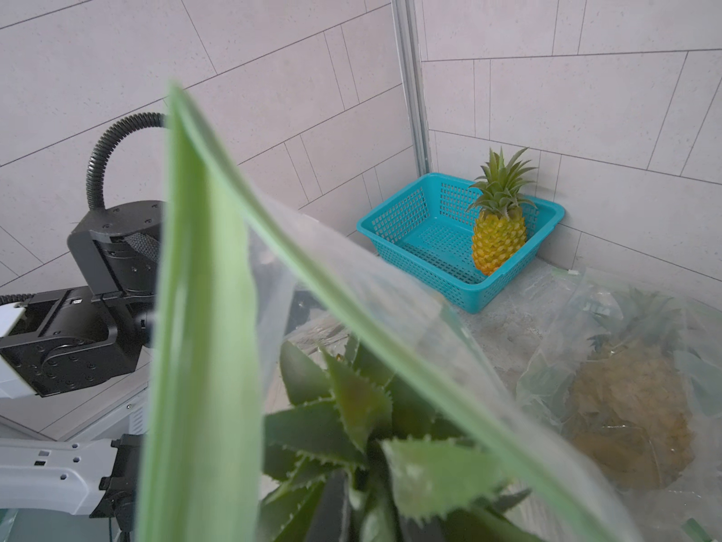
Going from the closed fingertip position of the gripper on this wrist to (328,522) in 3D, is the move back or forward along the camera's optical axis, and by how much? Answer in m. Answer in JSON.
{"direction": "back", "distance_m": 0.036}

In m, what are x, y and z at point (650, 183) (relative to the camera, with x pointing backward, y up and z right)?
(-0.409, 0.111, 0.398)

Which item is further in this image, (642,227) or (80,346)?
(642,227)

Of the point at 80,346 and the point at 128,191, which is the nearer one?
the point at 80,346

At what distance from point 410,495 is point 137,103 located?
25.48 inches

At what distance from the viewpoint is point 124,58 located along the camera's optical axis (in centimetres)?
48.3

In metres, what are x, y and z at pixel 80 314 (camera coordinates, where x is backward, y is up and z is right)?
(-0.259, -0.034, -0.232)

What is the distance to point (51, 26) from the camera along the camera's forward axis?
0.44 meters

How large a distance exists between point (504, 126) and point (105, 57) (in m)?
0.64

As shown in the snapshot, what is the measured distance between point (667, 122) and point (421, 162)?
0.48m

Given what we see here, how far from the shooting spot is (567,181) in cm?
50.1

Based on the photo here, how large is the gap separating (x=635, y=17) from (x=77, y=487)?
82.2 cm

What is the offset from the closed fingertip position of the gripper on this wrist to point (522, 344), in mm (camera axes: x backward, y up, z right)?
(-400, -61, 267)

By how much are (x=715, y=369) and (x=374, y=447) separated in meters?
0.54

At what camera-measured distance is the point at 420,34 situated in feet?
2.02

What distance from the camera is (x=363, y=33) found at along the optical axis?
0.62 meters

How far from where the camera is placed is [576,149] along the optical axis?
470 mm

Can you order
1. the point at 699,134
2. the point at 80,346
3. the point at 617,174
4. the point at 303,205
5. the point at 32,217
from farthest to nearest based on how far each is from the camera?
the point at 303,205 → the point at 32,217 → the point at 617,174 → the point at 699,134 → the point at 80,346

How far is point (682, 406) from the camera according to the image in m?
0.29

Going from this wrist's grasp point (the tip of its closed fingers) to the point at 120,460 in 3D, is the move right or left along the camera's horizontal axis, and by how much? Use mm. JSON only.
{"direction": "left", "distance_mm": 308}

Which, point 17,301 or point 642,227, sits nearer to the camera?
point 17,301

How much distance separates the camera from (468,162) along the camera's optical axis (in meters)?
0.67

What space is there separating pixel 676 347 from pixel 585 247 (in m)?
0.23

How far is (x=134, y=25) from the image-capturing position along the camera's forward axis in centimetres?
47.5

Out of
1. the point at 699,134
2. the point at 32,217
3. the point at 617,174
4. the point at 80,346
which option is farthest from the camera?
the point at 32,217

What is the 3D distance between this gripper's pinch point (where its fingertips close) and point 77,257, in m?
0.27

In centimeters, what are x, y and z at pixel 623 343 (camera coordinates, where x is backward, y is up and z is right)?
(-35.3, -8.2, 31.9)
